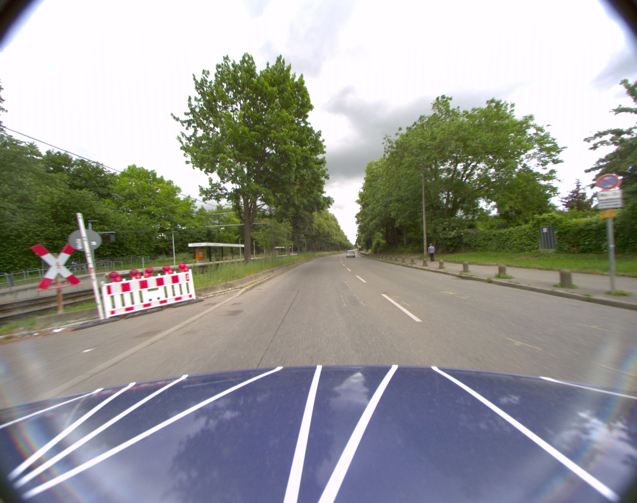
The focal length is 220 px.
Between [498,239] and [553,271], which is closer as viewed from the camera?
[553,271]

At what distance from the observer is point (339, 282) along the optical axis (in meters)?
11.5

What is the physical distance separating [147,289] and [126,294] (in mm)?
487

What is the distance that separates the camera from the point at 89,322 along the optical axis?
6.11 meters

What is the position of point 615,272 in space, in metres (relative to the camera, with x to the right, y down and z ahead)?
(11.73, 0.72, 8.88)

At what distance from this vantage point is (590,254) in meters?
13.5

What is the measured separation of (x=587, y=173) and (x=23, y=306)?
3052cm

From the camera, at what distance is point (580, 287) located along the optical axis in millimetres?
7700

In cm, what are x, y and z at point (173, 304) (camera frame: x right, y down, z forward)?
(-455, 159, 698)

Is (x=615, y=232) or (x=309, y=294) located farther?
(x=615, y=232)

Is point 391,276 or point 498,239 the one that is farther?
point 498,239

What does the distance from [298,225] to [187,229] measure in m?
20.8

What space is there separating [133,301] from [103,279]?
46.1 ft

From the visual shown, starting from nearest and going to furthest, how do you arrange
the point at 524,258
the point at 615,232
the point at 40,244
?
the point at 615,232
the point at 524,258
the point at 40,244

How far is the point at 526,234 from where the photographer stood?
56.0ft

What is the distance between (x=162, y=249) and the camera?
124ft

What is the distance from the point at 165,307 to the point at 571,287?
1245 cm

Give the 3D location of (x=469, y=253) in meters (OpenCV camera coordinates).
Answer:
(15.09, -0.01, 22.57)

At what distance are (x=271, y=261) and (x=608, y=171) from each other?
19.1 metres

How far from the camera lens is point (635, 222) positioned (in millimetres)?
11677

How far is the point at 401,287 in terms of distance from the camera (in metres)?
9.73

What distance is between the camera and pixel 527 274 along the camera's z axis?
436 inches

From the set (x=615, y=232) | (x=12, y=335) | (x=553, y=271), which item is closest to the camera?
(x=12, y=335)
